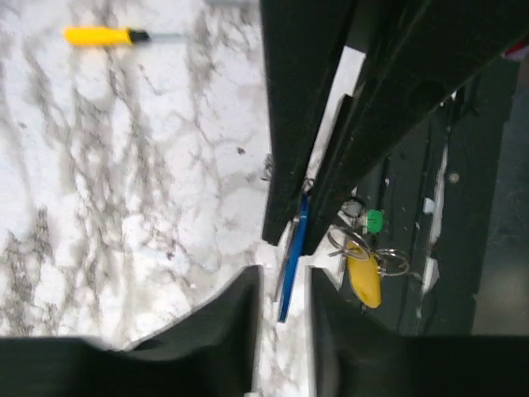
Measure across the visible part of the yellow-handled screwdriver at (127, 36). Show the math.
Real size ≈ 13.9 cm
Opposite edges: (64, 36), (184, 36)
Size in pixels = 184 − 64 = 120 px
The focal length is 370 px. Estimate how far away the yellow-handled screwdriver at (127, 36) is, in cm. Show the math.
Distance = focal length × real size ÷ size in pixels = 370 × 13.9 ÷ 120 = 42.9 cm
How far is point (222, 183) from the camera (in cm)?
43.3
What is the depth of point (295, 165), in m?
0.109
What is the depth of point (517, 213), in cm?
41.2
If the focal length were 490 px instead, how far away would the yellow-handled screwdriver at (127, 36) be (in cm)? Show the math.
Distance = focal length × real size ÷ size in pixels = 490 × 13.9 ÷ 120 = 56.8 cm
